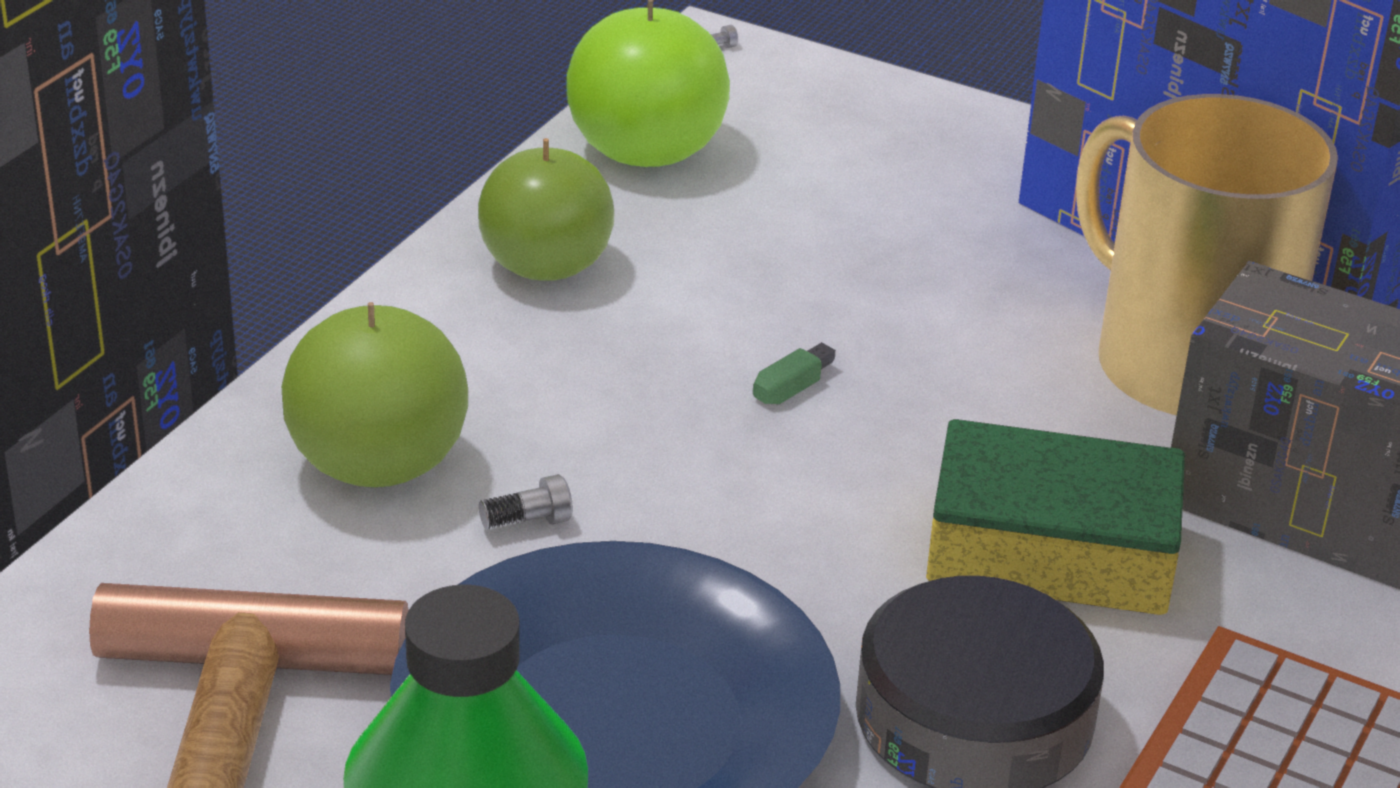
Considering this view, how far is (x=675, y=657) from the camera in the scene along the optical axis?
928mm

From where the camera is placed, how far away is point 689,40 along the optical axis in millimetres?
1175

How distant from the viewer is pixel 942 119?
49.45 inches

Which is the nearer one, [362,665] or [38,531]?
[362,665]

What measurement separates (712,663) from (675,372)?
18.6 centimetres

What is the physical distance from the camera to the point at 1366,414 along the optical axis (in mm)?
946

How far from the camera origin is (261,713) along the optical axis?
882 millimetres

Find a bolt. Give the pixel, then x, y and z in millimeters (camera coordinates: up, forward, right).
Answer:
[530,504], at (-42, 982, -65)

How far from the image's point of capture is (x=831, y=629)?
949 mm

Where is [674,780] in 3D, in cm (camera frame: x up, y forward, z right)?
(-13.3, 87.8, -0.9)

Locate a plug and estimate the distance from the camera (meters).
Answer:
(792, 374), 1.059 meters

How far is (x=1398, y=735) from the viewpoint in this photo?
2.926ft

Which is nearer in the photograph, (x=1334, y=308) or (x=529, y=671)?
(x=529, y=671)

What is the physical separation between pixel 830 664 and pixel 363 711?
0.17m

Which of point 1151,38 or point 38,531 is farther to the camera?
point 38,531

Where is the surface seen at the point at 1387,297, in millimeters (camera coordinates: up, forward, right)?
(42, 1102, 296)

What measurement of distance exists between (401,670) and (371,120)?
2.17 metres

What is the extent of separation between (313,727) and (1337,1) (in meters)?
0.49

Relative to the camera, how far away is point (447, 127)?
3002 mm
